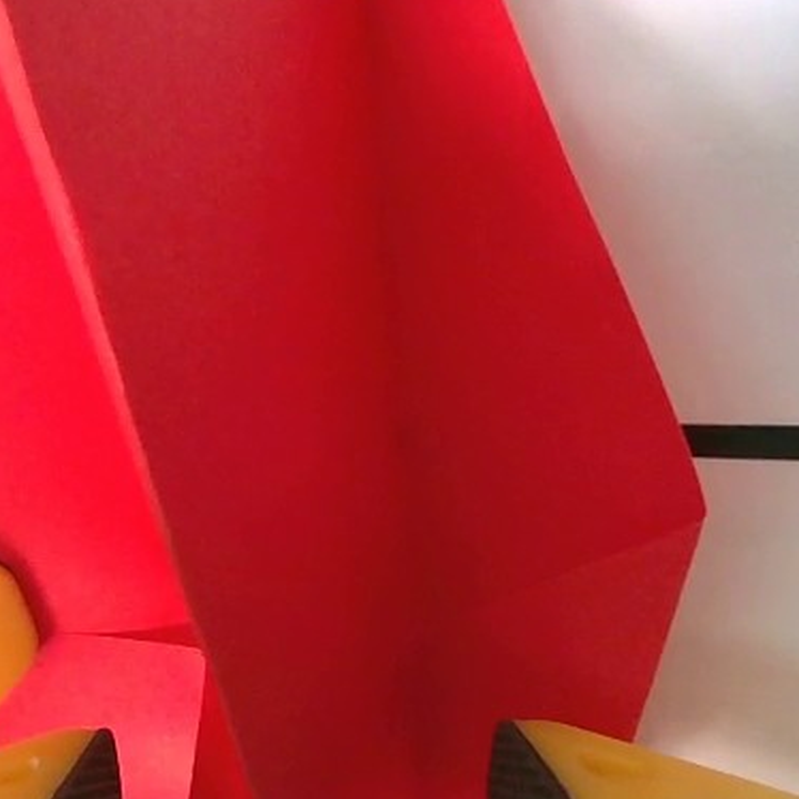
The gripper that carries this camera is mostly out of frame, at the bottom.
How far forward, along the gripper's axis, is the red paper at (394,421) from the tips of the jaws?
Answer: About 33 mm along the axis.
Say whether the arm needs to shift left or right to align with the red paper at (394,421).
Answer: Confirmed: right.
